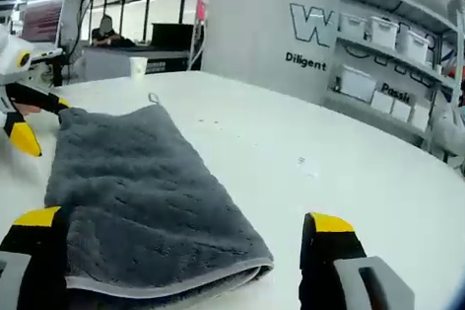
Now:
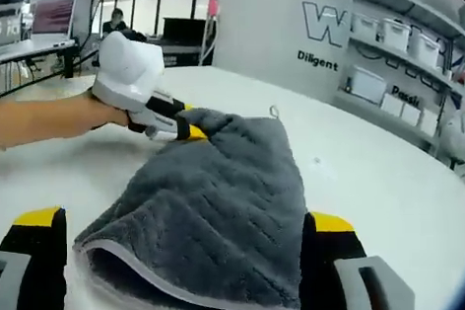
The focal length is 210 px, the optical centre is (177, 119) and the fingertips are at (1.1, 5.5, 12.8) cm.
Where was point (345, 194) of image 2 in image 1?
[330, 193]
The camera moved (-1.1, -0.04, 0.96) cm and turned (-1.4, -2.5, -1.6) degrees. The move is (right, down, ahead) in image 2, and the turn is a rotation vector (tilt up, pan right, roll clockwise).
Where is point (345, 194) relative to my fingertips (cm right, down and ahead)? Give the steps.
Same point in image 1: (330, 193)
Lens distortion: too large to triangulate
Estimated depth ≈ 22.6 cm
Right of the camera ≈ 25.4 cm
Down from the camera ≈ 11.5 cm
Offset = (right, down, depth) - fingertips = (25.4, 11.5, 22.6) - (1.1, 5.5, 12.8) = (24.3, 6.0, 9.8) cm
Between the fingers? no
